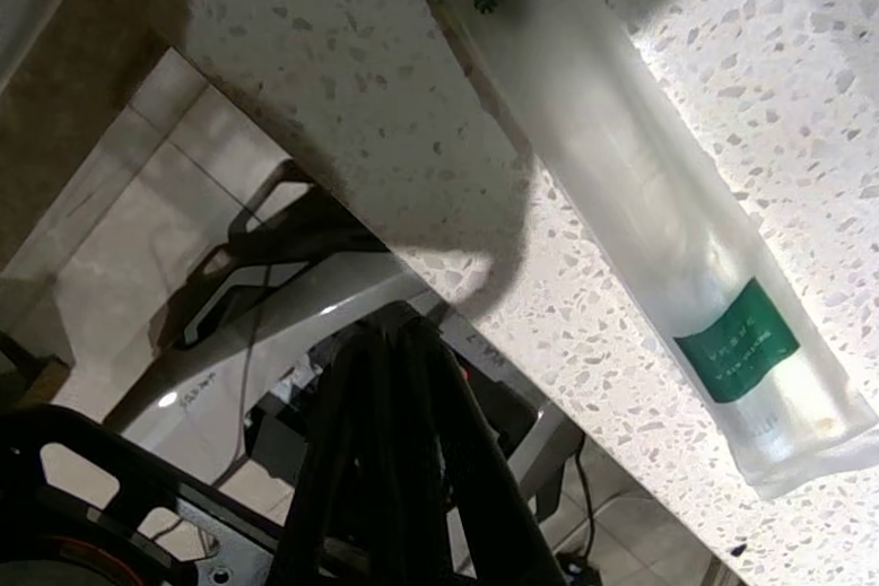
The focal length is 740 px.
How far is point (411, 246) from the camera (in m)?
0.212
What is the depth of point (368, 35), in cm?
18.3
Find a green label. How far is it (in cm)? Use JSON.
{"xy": [745, 343], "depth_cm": 20.2}
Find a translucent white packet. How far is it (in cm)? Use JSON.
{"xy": [529, 22], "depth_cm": 16.3}
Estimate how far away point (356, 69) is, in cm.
18.7
